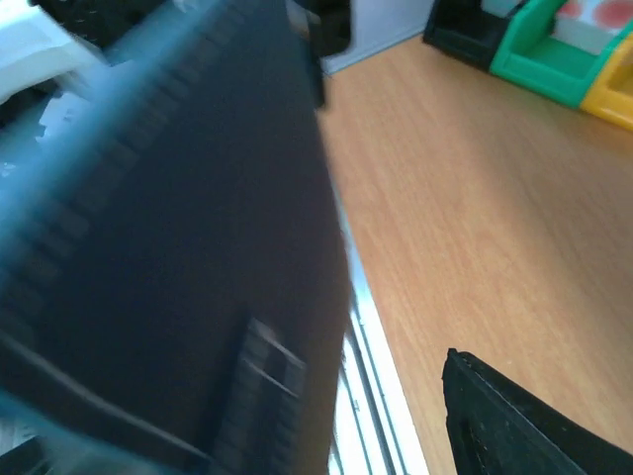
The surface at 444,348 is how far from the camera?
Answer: 41.8 cm
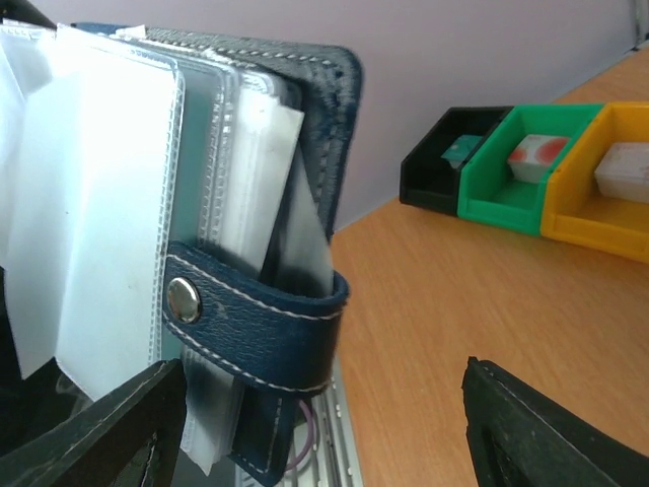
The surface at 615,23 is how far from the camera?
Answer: 67.5 cm
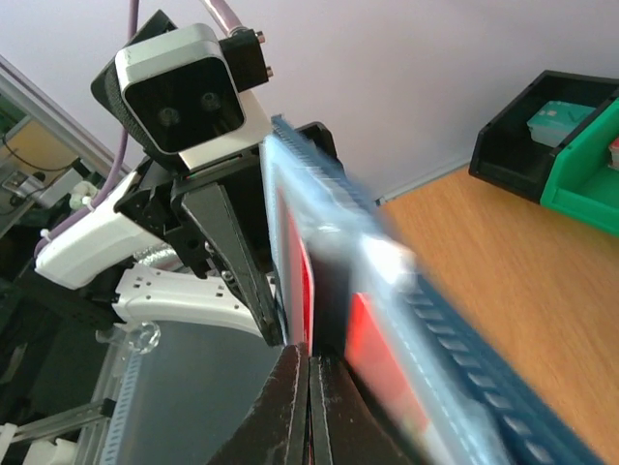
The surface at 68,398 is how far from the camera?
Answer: 223.6 cm
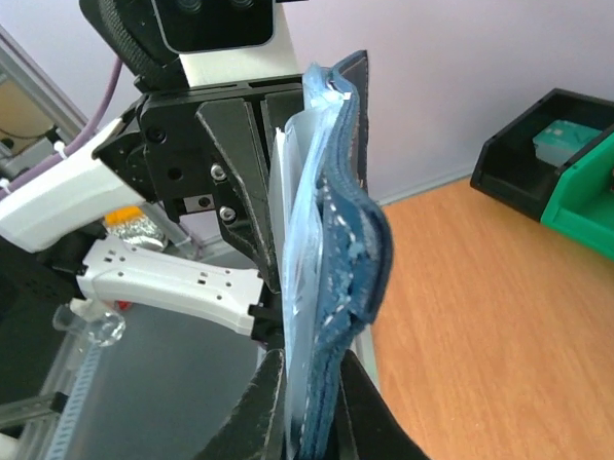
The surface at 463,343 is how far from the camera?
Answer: 47.9 cm
